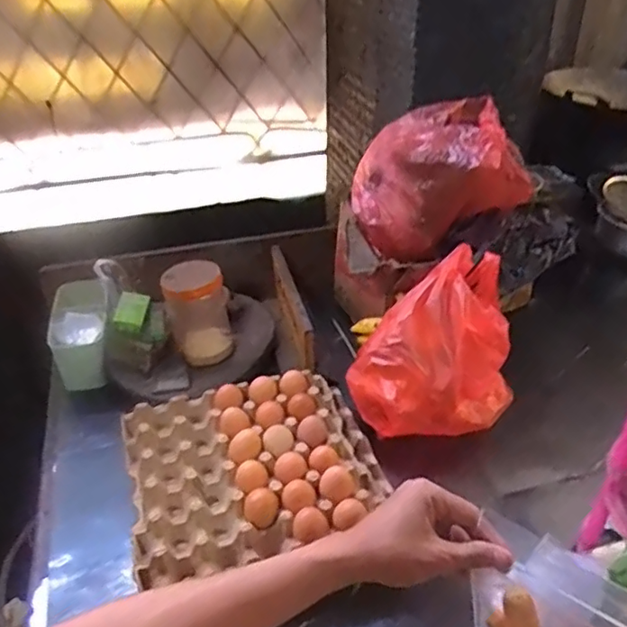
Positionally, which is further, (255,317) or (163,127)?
(163,127)

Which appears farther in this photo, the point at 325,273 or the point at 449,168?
the point at 325,273

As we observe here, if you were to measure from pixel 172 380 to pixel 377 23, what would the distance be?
2.830 feet

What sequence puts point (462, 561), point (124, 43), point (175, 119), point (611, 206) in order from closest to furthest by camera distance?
point (462, 561)
point (611, 206)
point (124, 43)
point (175, 119)

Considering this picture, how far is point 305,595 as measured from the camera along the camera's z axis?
43.4cm

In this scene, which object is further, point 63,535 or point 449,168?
point 449,168

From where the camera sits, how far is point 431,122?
1000 millimetres

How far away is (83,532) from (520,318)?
1020 millimetres

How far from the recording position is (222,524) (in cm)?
71.1

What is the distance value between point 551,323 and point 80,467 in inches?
40.62

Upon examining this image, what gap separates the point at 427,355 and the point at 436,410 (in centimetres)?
8.0

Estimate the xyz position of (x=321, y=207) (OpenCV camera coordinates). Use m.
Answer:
(0.023, -0.316, 1.725)

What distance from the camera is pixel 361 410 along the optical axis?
2.809 feet

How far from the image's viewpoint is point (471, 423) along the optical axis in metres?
0.87

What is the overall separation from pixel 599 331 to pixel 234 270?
813mm

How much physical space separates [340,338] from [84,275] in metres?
0.49

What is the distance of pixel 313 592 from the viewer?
0.44 metres

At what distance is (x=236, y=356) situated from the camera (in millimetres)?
966

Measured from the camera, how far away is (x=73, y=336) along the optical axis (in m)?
0.96

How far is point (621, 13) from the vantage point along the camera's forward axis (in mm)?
1568

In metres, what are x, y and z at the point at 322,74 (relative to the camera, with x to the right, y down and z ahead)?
(0.024, -0.665, 1.607)

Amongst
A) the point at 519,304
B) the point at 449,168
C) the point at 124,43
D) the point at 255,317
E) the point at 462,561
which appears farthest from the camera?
the point at 124,43

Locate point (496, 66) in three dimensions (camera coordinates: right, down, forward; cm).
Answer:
(39.5, -53.3, 124.6)
